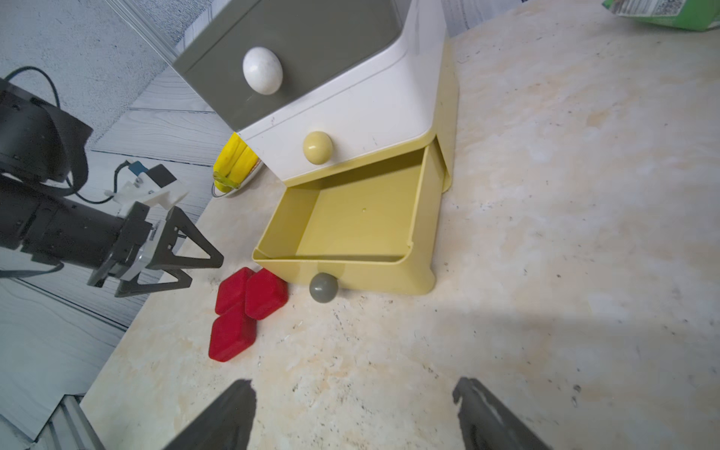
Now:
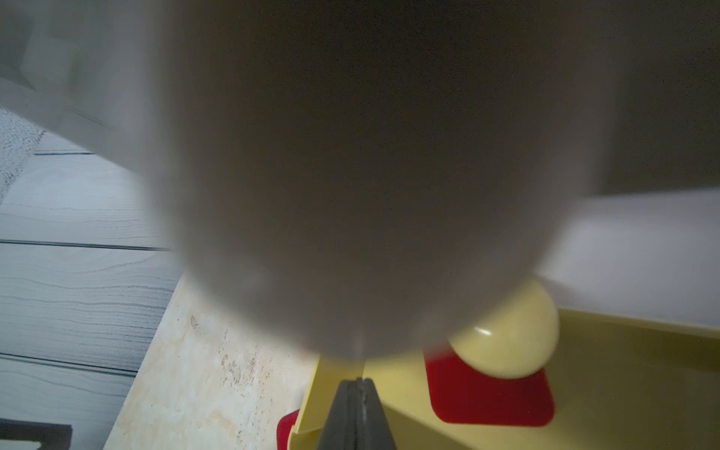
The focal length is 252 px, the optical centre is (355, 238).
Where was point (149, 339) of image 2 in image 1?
[140, 300]
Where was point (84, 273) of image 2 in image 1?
hidden
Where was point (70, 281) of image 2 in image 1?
hidden
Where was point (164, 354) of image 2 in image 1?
[156, 301]
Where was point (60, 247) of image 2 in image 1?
hidden
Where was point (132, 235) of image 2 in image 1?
hidden
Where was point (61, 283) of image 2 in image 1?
hidden
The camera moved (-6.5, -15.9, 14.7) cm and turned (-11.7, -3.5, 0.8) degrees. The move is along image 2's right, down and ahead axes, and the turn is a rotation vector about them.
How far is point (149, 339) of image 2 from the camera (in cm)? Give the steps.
Match in image 1: (140, 300)
Lens distortion: small, but non-square pixels can throw off triangulation
Depth ~ 47.1 cm
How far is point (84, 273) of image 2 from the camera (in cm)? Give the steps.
Match in image 1: hidden, so can't triangulate
Depth ~ 42.6 cm
